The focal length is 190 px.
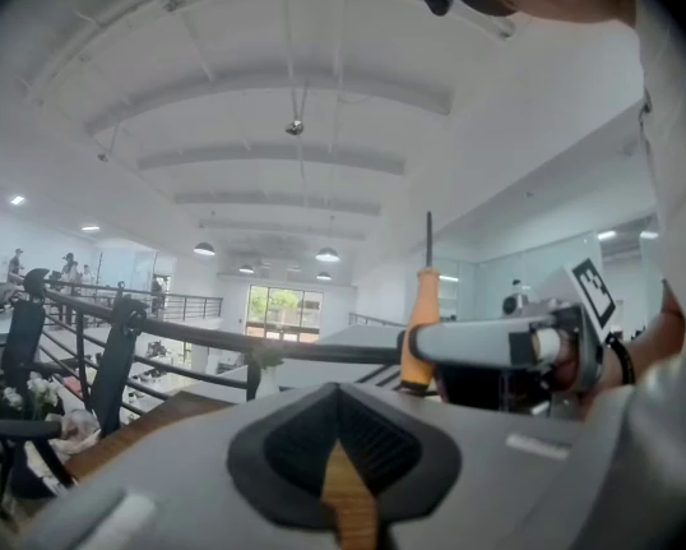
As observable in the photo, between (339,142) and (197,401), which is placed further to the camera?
(339,142)

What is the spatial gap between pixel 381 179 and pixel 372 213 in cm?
116.1

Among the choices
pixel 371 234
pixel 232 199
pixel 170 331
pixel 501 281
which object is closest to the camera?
pixel 170 331

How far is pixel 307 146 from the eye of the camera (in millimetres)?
3058

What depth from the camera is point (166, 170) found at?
3.010m

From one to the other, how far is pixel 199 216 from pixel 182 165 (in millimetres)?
2191

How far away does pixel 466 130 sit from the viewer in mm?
1678

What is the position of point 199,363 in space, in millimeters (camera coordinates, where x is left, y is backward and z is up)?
(4727, -5010, -2872)

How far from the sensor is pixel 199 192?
13.282 feet

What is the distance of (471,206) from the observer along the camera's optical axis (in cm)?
170.0

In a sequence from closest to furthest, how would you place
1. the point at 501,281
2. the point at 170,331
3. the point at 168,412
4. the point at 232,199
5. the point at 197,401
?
the point at 168,412
the point at 197,401
the point at 170,331
the point at 501,281
the point at 232,199

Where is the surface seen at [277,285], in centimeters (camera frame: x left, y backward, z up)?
(219.4, -621.2, -32.7)

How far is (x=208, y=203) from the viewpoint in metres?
4.266

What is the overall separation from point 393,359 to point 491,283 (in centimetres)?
394.0

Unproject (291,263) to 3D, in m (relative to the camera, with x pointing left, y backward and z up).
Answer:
(1.685, -6.177, 0.391)

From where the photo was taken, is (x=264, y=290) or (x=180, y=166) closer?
(x=180, y=166)

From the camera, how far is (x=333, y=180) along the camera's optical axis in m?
3.907

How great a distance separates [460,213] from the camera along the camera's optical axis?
6.141ft

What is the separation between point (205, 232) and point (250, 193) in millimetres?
2543

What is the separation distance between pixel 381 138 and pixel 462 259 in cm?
292.3

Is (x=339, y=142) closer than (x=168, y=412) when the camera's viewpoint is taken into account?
No

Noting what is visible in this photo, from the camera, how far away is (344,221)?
5.321m

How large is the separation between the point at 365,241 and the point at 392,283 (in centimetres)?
244.5
